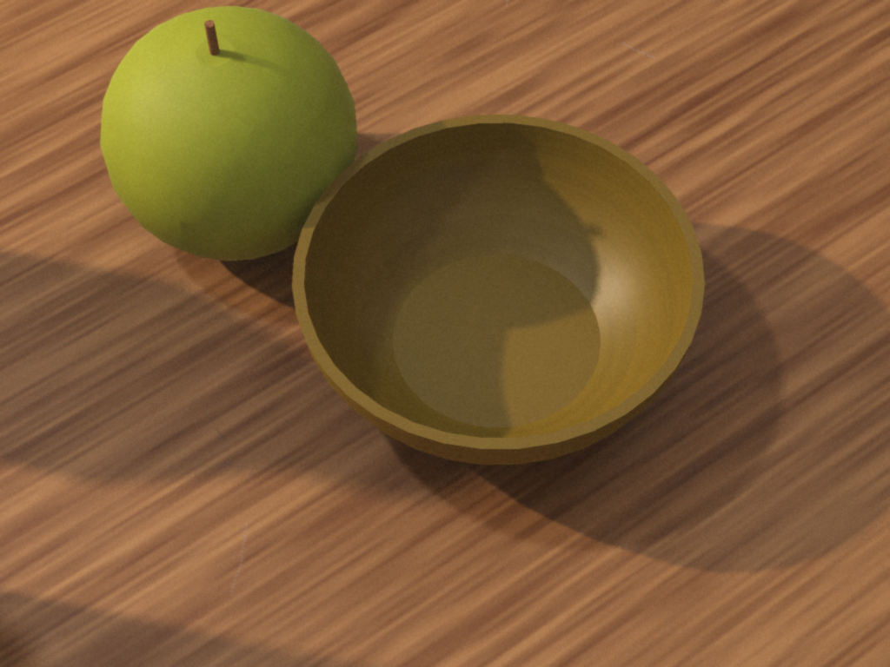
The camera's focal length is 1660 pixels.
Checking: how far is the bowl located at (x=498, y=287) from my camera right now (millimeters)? The bowl located at (x=498, y=287) is at a depth of 450 mm.
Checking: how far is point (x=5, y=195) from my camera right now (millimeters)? Point (x=5, y=195) is at a depth of 475 mm.
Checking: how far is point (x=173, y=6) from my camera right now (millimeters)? Point (x=173, y=6) is at a depth of 516 mm.
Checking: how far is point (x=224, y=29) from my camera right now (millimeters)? Point (x=224, y=29) is at a depth of 425 mm.
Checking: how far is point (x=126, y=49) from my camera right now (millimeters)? Point (x=126, y=49) is at a depth of 506 mm.
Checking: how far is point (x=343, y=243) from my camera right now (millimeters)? Point (x=343, y=243) is at a depth of 438 mm.
